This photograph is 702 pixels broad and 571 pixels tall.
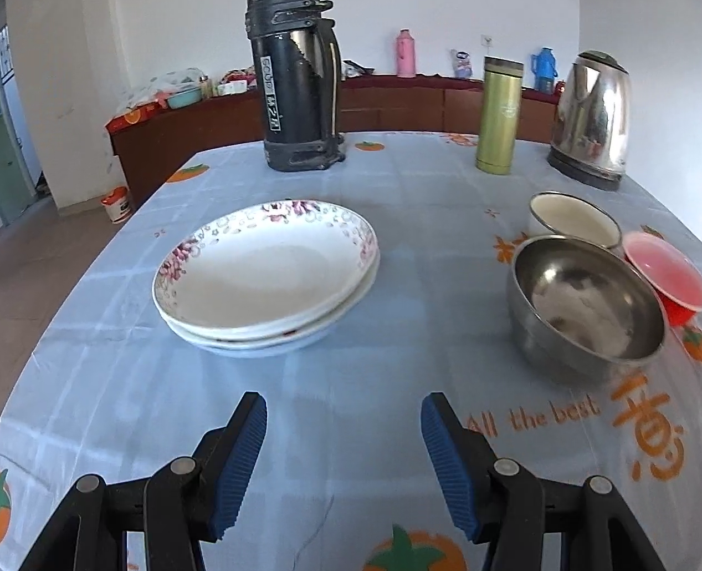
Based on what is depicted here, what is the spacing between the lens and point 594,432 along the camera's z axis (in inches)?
6.56

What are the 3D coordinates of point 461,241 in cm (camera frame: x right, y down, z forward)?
(11.3, -4.6, 33.5)

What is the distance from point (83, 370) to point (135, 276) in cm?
13.1

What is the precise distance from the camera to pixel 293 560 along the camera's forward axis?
0.13 metres

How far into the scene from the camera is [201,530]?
0.183ft

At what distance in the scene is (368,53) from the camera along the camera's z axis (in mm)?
2026

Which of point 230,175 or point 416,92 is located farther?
point 416,92

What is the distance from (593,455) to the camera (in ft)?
0.51

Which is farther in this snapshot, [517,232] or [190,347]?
[517,232]

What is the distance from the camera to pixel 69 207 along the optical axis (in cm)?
276.3

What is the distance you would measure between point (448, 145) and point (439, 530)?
0.62m

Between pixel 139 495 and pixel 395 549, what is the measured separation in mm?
133

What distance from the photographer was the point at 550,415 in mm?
183

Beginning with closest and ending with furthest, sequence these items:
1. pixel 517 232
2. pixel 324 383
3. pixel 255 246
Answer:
pixel 324 383 → pixel 255 246 → pixel 517 232

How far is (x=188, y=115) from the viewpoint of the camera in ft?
6.38

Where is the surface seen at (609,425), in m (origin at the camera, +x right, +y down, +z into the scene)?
(0.178, 0.091, 0.167)

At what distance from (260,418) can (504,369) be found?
175 mm
